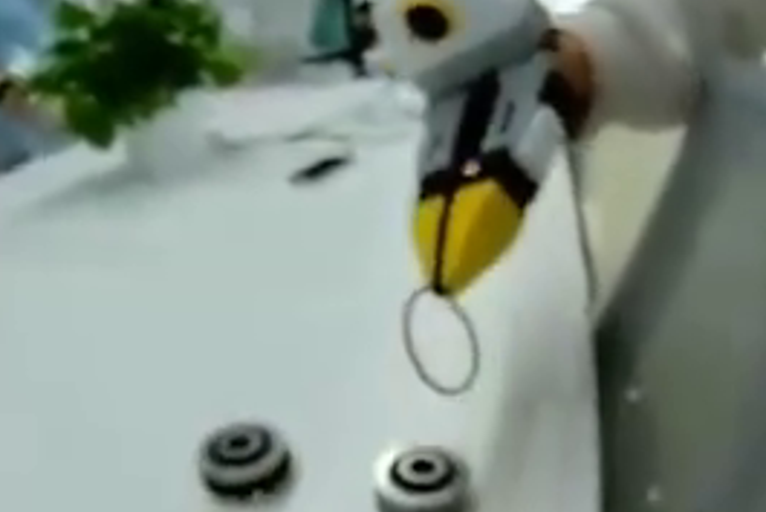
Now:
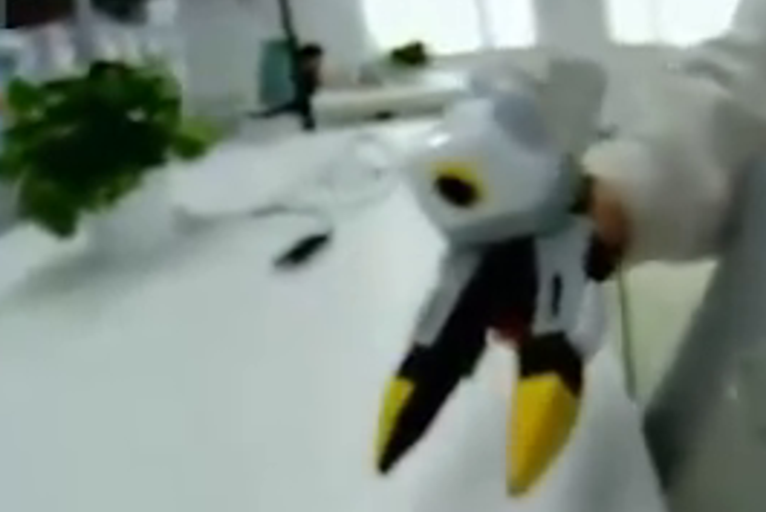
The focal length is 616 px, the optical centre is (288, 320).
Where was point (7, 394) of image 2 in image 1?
[30, 273]
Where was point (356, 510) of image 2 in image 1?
[309, 360]
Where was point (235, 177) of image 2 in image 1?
[275, 110]
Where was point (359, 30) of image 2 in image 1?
out of view
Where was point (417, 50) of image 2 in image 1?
hidden
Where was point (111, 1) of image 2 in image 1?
out of view
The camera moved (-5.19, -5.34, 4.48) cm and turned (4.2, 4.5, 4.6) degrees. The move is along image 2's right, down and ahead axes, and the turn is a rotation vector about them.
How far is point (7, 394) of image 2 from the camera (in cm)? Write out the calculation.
In image 1: (30, 273)
Lens distortion: too large to triangulate
Estimated depth ~ 54.9 cm
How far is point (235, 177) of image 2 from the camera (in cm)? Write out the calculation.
In image 1: (275, 110)
Lens distortion: too large to triangulate
Estimated depth ~ 137.7 cm
